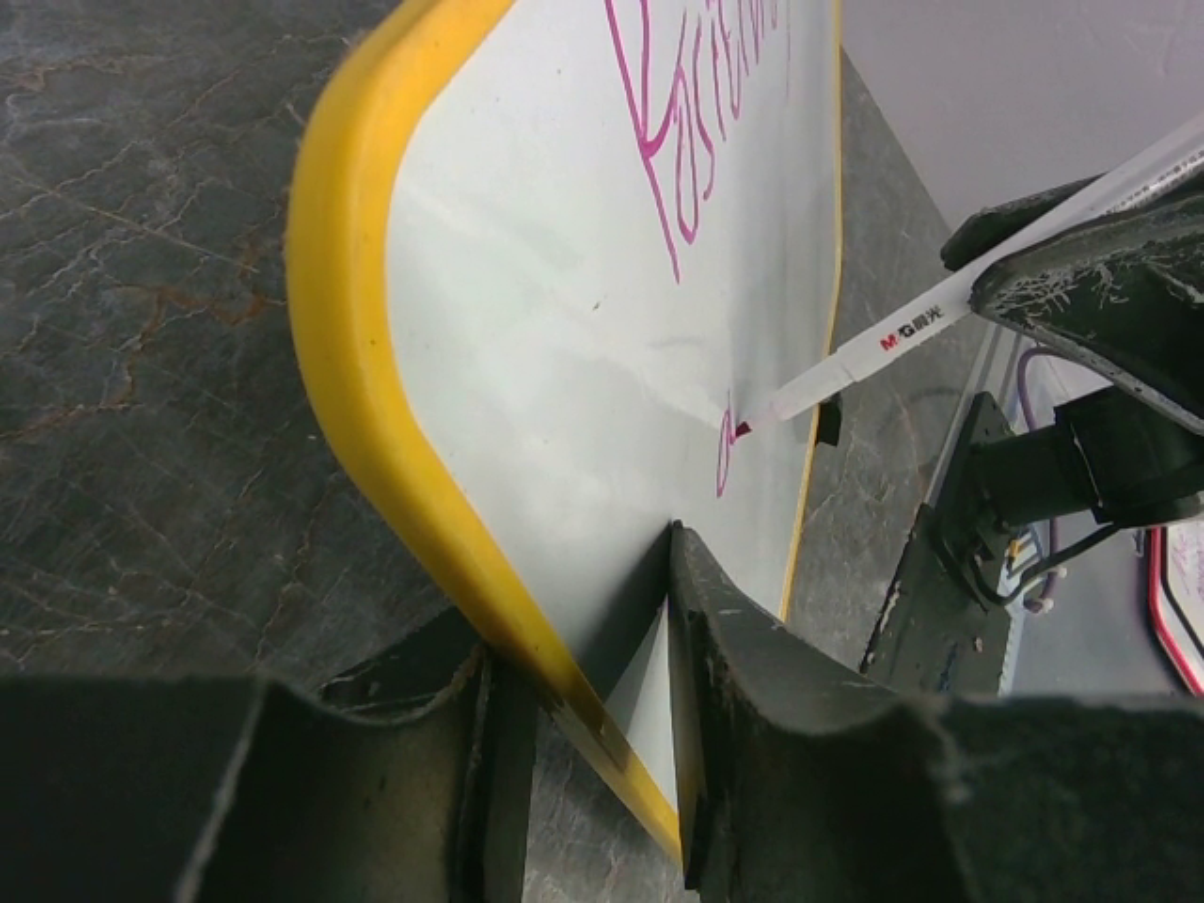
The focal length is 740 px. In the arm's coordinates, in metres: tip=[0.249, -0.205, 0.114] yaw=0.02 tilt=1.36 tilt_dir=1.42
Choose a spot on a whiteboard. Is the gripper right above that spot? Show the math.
Whiteboard: at (612, 262)
Spot straight below the gripper: (602, 549)
Gap right in the picture ≈ -0.032 m
Gap up in the picture ≈ 0.026 m
Picture right, in the arm's axes = (cos(yaw), sin(yaw)) = (cos(0.02), sin(0.02)) = (1.000, 0.020)
Picture up, in the arm's axes = (-sin(yaw), cos(yaw)) = (-0.020, 1.000)
Move = gap right × picture right + gap up × picture up = -0.032 × (1.000, 0.020) + 0.026 × (-0.020, 1.000) = (-0.033, 0.025) m
New position = tip + move = (0.249, -0.205) + (-0.033, 0.025) = (0.216, -0.180) m
Distance to move = √((-0.033)² + 0.025²) = 0.041 m
Lined up (within 0.02 m)? 0.041 ≥ 0.02, so no
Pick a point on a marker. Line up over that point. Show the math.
Marker: at (1169, 160)
Spot straight below the gripper: (602, 549)
Gap right in the picture ≈ 0.073 m
Gap up in the picture ≈ 0.072 m
Picture right, in the arm's axes = (cos(yaw), sin(yaw)) = (cos(0.02), sin(0.02)) = (1.000, 0.020)
Picture up, in the arm's axes = (-sin(yaw), cos(yaw)) = (-0.020, 1.000)
Move = gap right × picture right + gap up × picture up = 0.073 × (1.000, 0.020) + 0.072 × (-0.020, 1.000) = (0.072, 0.073) m
New position = tip + move = (0.249, -0.205) + (0.072, 0.073) = (0.321, -0.132) m
Distance to move = √(0.072² + 0.073²) = 0.103 m
Lined up before moving (within 0.02 m)? 0.103 ≥ 0.02, so no
